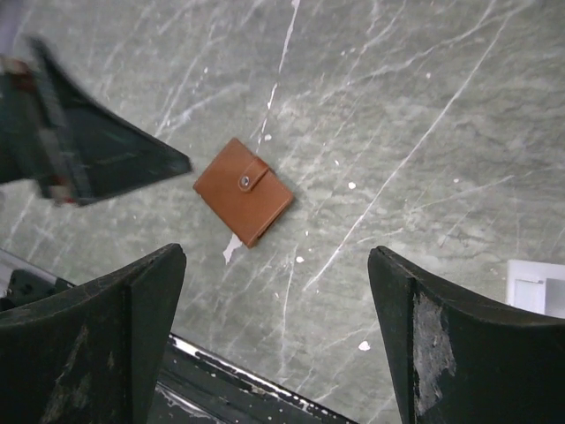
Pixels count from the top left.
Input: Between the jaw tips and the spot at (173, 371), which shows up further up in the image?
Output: The jaw tips.
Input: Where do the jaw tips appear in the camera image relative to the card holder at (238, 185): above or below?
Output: Below.
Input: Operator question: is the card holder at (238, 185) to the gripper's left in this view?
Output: Yes.
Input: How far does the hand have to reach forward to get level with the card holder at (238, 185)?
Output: 18.3 centimetres.
